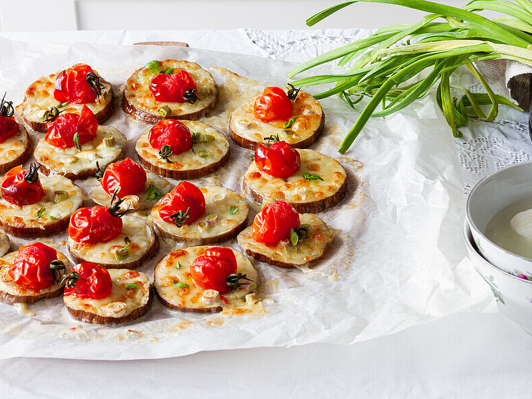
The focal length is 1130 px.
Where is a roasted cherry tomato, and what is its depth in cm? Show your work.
Location: (36, 267)
Edges: (9, 269), (65, 266)
Size in pixels = √((65 - 9)² + (269 - 266)²) = 56 px
True size ≈ 3.7 cm
Depth = focal length · true size / size in pixels = 1130 · 3.7 / 56 = 74.7 cm
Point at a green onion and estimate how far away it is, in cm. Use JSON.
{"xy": [456, 47], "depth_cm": 88.2}
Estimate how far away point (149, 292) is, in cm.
74.9
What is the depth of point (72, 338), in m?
0.71
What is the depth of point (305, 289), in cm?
75.6
